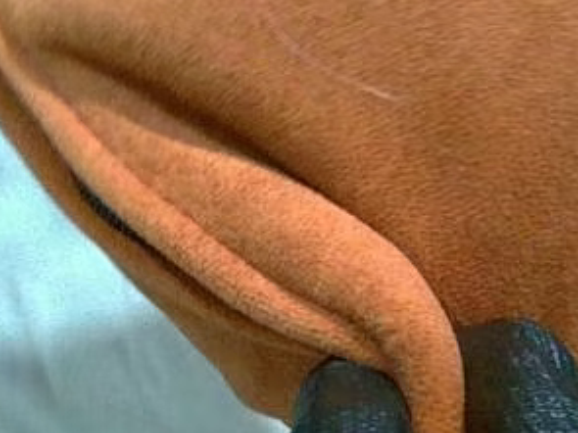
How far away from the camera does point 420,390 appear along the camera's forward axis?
0.252 ft

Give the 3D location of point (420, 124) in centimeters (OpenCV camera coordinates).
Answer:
(1.5, -1.0, 9.1)

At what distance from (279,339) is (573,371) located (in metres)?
0.032

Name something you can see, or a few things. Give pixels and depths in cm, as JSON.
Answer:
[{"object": "pillow", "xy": [520, 93], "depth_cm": 9.1}]

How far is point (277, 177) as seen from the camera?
0.297ft

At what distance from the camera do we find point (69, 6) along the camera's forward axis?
0.100 m

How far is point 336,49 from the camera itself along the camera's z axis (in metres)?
0.092

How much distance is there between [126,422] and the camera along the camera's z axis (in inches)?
17.75

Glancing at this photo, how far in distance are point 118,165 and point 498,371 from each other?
1.95 inches

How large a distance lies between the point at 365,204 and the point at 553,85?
26 millimetres

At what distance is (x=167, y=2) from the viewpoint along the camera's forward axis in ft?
0.314

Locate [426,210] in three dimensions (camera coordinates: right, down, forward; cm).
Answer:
(1.6, -0.1, 9.1)

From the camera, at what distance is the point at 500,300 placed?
0.090m

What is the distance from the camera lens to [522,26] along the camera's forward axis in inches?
3.60

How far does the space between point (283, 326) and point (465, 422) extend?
0.022 meters
